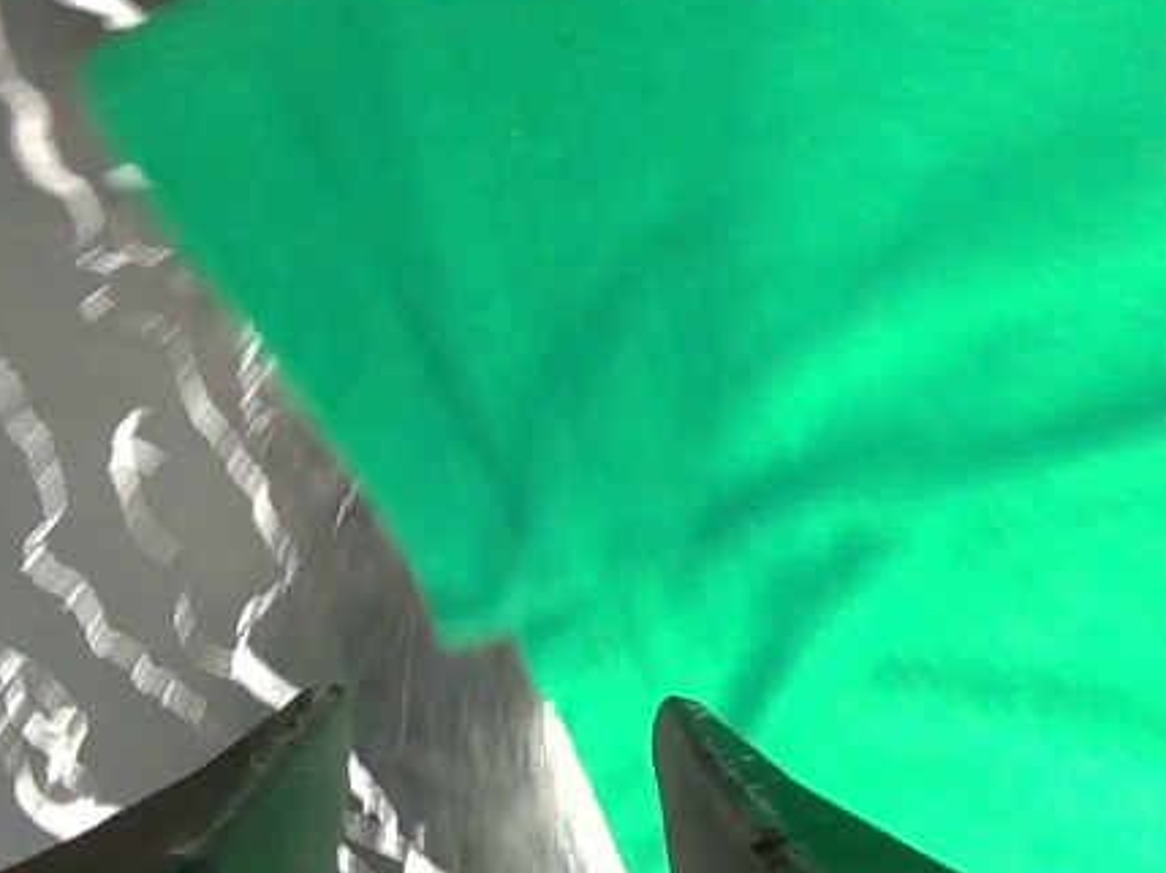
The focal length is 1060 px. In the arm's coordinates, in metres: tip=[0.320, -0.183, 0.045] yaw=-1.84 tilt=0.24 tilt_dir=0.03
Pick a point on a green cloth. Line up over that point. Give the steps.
Green cloth: at (833, 327)
Spot straight below the gripper: (520, 564)
Error right in the picture ≈ 0.044 m
Error up in the picture ≈ 0.044 m
Picture right, in the arm's axes = (cos(yaw), sin(yaw)) = (cos(-1.84), sin(-1.84)) = (-0.266, -0.964)
Picture up, in the arm's axes = (-sin(yaw), cos(yaw)) = (0.964, -0.266)
Move = error right × picture right + error up × picture up = 0.044 × (-0.266, -0.964) + 0.044 × (0.964, -0.266) = (0.031, -0.054) m
Goal = tip + move = (0.320, -0.183) + (0.031, -0.054) = (0.351, -0.237) m
Distance to move = √(0.031² + (-0.054)²) = 0.062 m
Lined up before moving (within 0.02 m)? 0.062 ≥ 0.02, so no
